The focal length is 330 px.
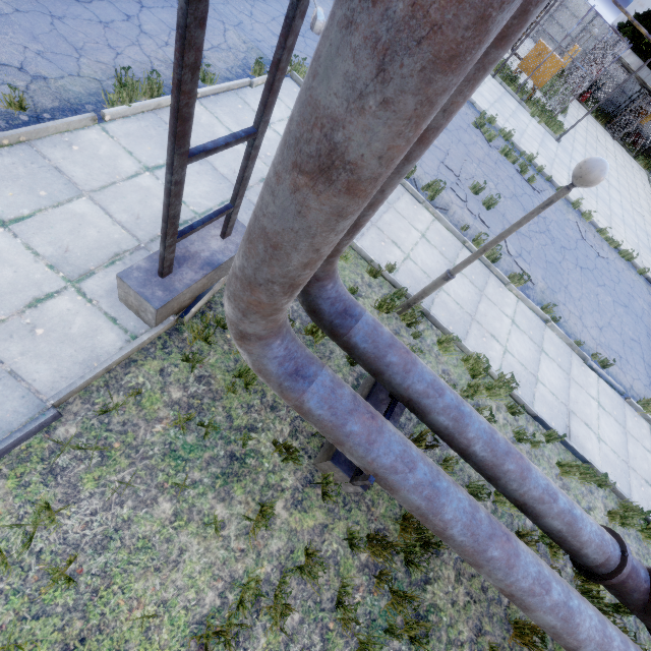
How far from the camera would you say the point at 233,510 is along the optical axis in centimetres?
358

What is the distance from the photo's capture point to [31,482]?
2963mm

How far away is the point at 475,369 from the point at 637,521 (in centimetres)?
483

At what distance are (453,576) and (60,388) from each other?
17.5ft

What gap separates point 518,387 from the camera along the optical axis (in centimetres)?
684

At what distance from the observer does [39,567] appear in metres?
2.77

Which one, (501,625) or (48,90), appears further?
(48,90)

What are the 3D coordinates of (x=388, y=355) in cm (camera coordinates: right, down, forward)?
(75, 36, 389)

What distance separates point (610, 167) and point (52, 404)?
98.2 feet

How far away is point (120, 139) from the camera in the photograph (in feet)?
16.3

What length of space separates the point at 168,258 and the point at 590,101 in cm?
3941

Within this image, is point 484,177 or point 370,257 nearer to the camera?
point 370,257

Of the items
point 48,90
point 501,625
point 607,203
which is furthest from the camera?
point 607,203

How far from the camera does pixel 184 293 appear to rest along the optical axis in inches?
151

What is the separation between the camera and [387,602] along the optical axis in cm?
389

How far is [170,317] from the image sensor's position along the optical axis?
4.02m

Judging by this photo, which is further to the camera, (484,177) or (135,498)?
(484,177)

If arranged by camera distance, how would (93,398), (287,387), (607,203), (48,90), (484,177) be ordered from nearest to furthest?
(287,387) → (93,398) → (48,90) → (484,177) → (607,203)

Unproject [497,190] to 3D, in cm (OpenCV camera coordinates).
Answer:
(578, -452, 1091)

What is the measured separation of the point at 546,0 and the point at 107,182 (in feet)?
16.8

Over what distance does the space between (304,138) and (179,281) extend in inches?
111

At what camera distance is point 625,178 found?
861 inches

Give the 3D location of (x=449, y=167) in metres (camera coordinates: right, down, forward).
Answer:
(3.74, -4.79, 9.86)
